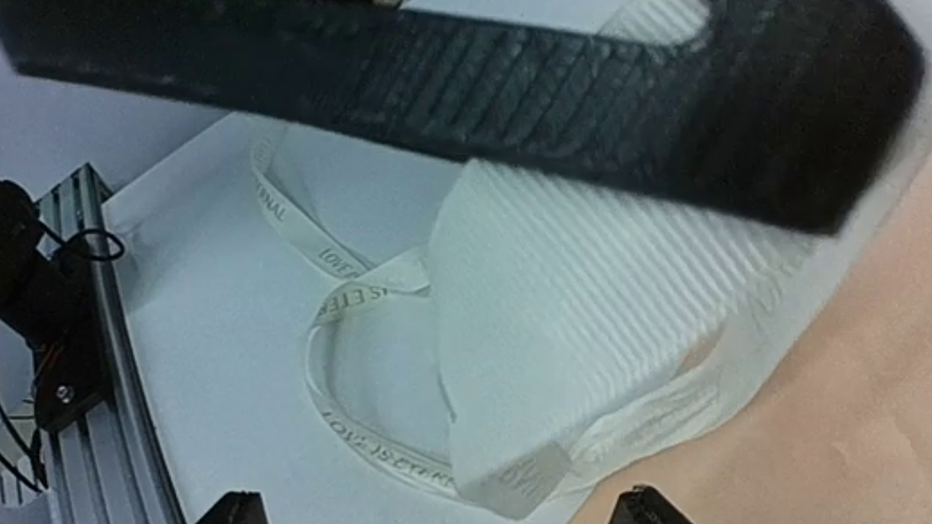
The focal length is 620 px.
Query: Project the fingertip-to-rail at pixel (128, 400) vector onto the approach axis: how long is it?
Result: Still 22.4 cm.
Query: How far must the arm move sideways so the gripper is aligned with the rail at pixel (128, 400)?
Result: 21.7 cm to the left, roughly.
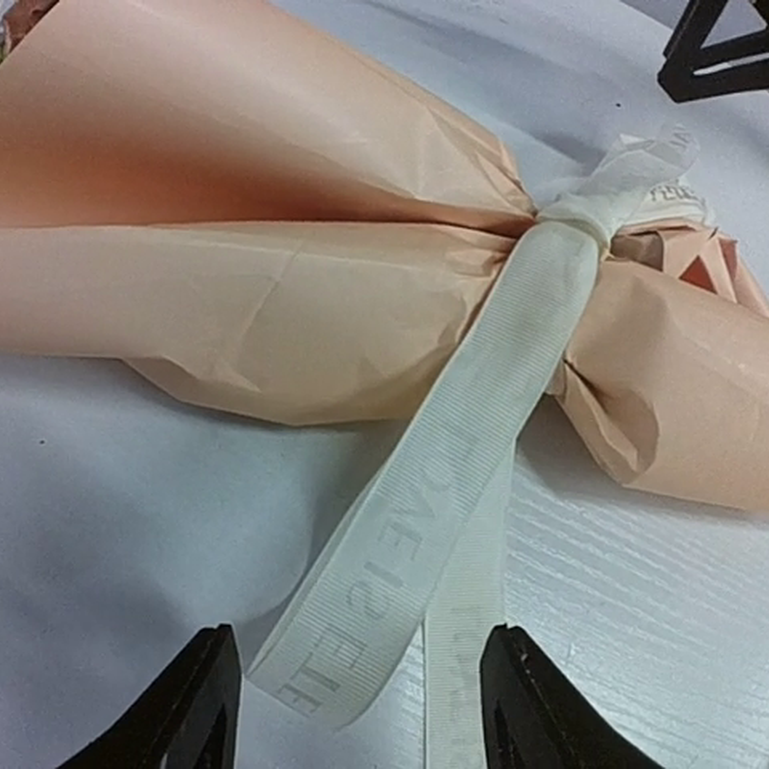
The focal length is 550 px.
Query: Project the fingertip-to-peach-tan paper at pixel (221, 257) vector onto the approach axis: how long is it?
Result: Still 4.9 cm.
Query: How far must the arm move sideways so the gripper is aligned with the peach-tan paper at pixel (221, 257)?
Result: 3.2 cm to the left, roughly.
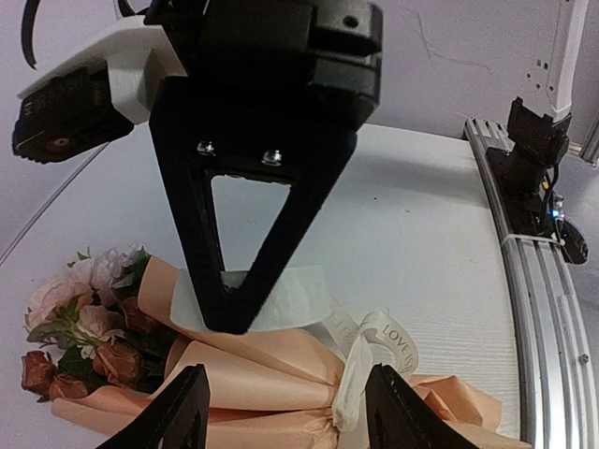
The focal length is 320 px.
Query: Project the fingertip-to-paper at pixel (261, 379) vector onto the approach axis: how long is it?
Result: Still 5.9 cm.
Query: How far must the arm move sideways so the gripper is aligned with the paper at pixel (261, 379)?
Result: 1.9 cm to the left, roughly.
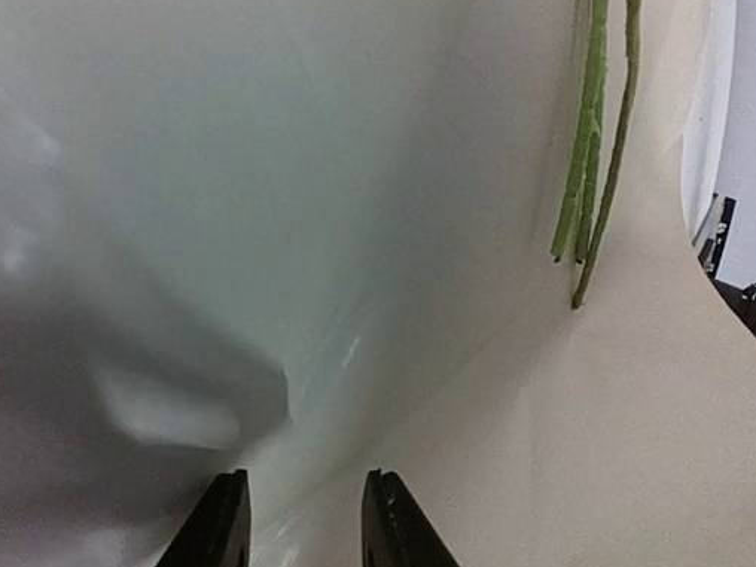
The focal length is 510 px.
Query: Project the fingertip-to-thin green stems at pixel (598, 109) vector onto the approach axis: how long is it?
Result: Still 10.5 cm.
Query: How far must the arm move sideways so the gripper is aligned with the paper at pixel (296, 155)?
Result: 0.3 cm to the left, roughly.
